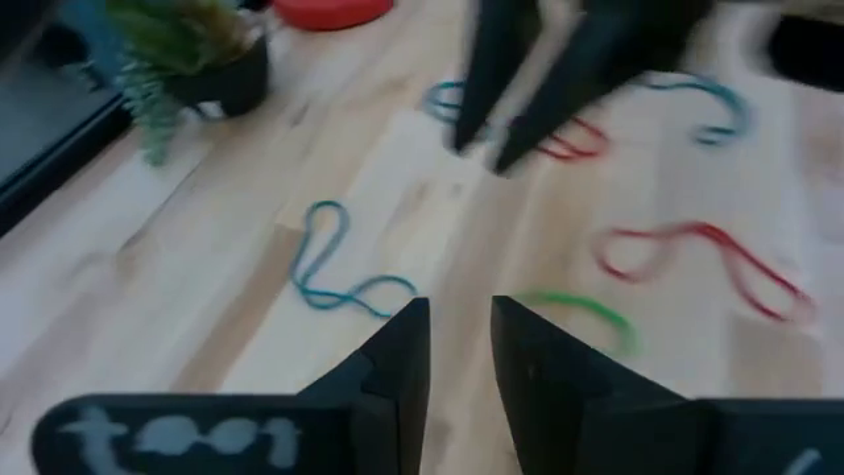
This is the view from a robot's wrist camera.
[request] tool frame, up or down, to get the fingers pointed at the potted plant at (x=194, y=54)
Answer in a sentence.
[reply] Move up.
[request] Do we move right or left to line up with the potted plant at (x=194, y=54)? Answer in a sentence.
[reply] Pretty sure it's left.
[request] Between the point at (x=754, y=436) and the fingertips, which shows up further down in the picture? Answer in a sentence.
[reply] The point at (x=754, y=436) is further down in the picture.
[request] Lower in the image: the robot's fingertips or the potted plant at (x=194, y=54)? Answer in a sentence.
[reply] The robot's fingertips are lower in the image.
